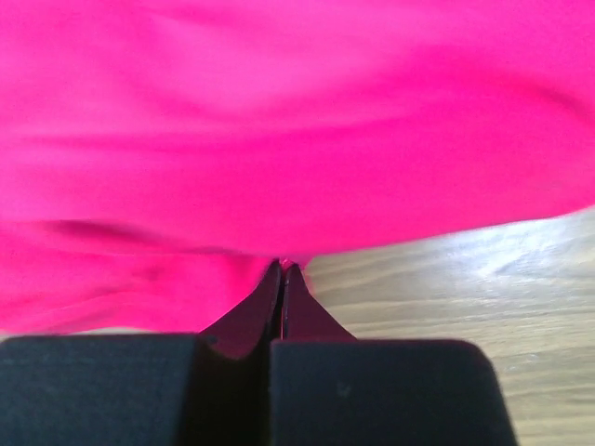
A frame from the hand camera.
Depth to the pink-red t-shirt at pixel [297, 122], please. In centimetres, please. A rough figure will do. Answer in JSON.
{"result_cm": 16}
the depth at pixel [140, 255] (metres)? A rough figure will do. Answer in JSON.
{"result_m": 0.19}
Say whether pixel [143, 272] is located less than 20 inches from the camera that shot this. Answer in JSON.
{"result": true}
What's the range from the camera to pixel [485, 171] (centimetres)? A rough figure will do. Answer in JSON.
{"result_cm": 16}
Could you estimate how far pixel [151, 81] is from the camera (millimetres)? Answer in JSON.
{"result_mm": 167}
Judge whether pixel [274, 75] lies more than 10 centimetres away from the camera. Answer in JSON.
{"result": true}
